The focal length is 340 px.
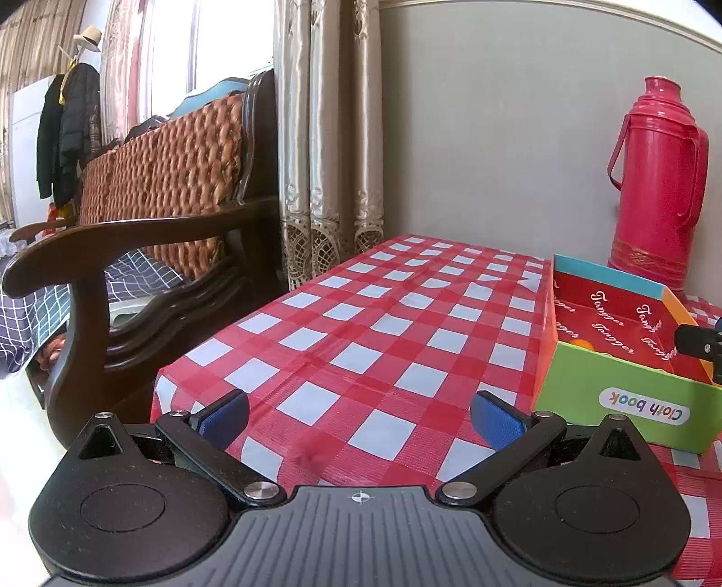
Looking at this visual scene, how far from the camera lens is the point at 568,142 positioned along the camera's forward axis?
48.2cm

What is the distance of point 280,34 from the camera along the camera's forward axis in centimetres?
54.2

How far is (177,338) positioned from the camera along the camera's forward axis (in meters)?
0.594

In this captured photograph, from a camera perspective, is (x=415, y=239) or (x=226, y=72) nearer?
(x=415, y=239)

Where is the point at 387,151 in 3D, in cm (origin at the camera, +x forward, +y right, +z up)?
(67.8, 5.8, 35.3)

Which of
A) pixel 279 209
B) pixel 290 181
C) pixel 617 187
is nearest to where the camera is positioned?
pixel 617 187

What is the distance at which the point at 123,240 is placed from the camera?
429 mm

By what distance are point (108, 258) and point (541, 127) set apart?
78.5 centimetres

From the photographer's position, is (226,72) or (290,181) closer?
(290,181)

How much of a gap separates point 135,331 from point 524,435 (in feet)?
2.157

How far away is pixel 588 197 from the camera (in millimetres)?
500

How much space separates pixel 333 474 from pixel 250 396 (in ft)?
0.297

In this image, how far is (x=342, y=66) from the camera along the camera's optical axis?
1.765 ft

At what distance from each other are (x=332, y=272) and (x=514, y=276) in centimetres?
26.8

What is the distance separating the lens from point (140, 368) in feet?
1.692

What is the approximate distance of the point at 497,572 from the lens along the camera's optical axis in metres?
0.038

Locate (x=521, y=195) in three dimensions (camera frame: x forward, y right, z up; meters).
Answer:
(0.572, 0.312, 0.226)

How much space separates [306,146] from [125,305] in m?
0.497

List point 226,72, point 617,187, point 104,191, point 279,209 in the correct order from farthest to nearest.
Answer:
point 104,191 > point 226,72 > point 279,209 > point 617,187

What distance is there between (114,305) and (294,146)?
501mm

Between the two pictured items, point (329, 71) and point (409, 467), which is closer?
point (409, 467)

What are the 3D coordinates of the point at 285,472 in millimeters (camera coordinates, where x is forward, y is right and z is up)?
(173, -42, -91)

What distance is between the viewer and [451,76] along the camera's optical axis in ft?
1.781
